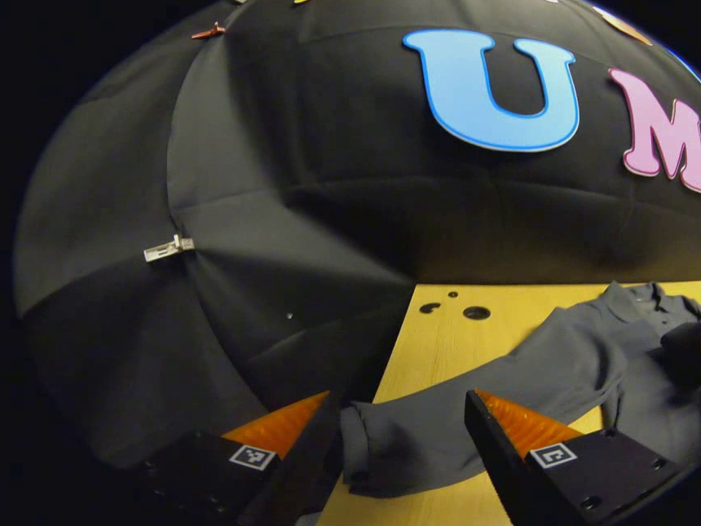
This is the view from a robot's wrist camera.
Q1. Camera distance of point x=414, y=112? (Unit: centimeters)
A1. 36.5 cm.

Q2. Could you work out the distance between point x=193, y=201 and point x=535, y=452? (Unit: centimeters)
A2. 57.8 cm.

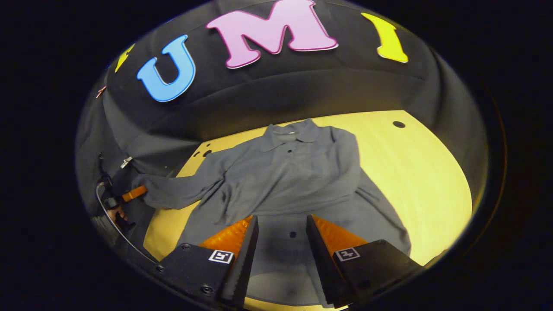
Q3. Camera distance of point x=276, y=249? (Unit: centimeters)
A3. 20.7 cm.

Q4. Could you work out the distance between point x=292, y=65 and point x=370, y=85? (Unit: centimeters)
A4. 30.5 cm.

